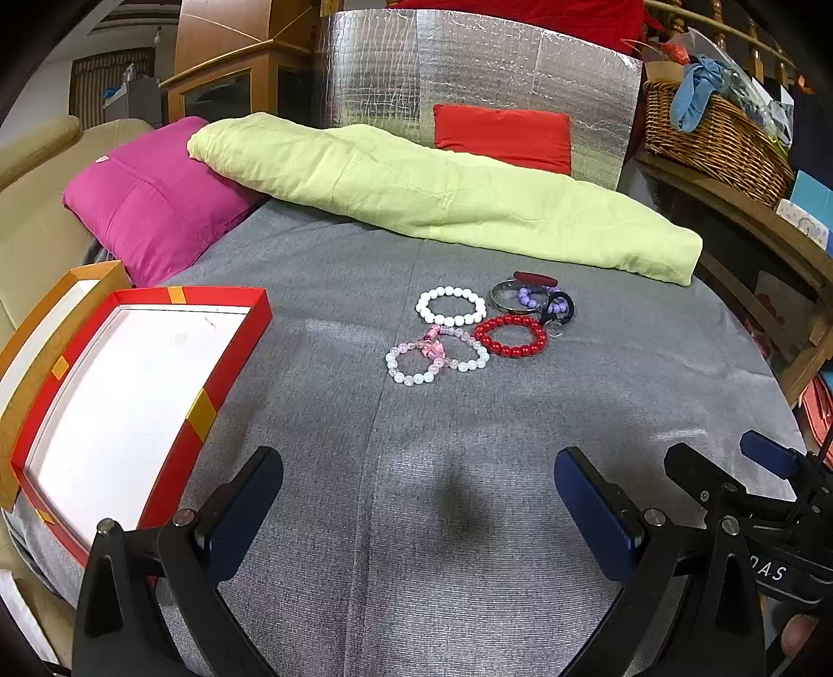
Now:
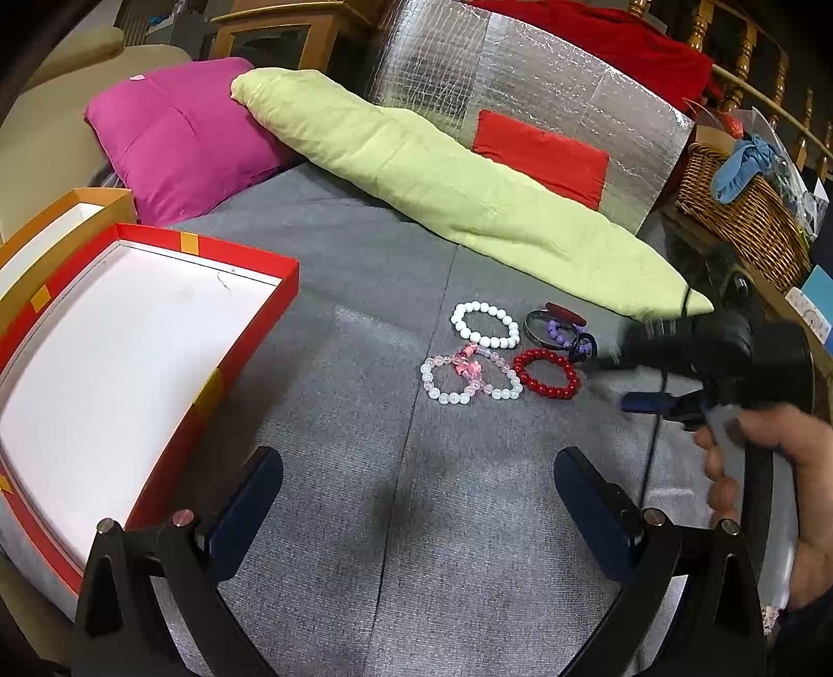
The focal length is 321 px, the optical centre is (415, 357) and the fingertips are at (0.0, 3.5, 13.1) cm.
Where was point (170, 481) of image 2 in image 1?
[176, 487]
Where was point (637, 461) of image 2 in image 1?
[631, 408]
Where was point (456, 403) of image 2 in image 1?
[421, 383]
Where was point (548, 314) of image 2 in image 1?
[517, 282]
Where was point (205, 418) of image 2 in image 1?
[202, 431]
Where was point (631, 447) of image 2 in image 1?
[622, 395]
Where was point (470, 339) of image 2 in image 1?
[435, 322]
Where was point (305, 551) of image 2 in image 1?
[286, 530]
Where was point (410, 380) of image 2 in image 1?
[377, 370]
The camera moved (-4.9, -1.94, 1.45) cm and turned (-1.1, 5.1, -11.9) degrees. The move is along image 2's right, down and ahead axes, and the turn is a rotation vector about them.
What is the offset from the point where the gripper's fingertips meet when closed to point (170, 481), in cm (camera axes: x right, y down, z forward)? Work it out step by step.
Same point in image 1: (176, 487)
Lens distortion: too large to triangulate
Estimated depth ~ 11.6 cm
Right of the camera ~ -12.3 cm
Down from the camera ~ 6.2 cm
Offset = (right, down, depth) - fingertips = (-12.3, 6.2, 11.6) - (0.0, 3.5, 13.1) = (-12.3, 2.7, -1.5) cm
If I closed now, would that point be between the fingertips? no
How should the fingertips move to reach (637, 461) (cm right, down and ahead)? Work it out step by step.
Same point in image 1: (631, 408)
Lens distortion: too large to triangulate
Estimated depth ~ 22.3 cm
Right of the camera ~ 19.6 cm
Down from the camera ~ 9.2 cm
Offset = (right, down, depth) - fingertips = (19.6, 9.2, 22.3) - (0.0, 3.5, 13.1) = (19.6, 5.7, 9.2) cm
If I closed now, would that point be between the fingertips? no
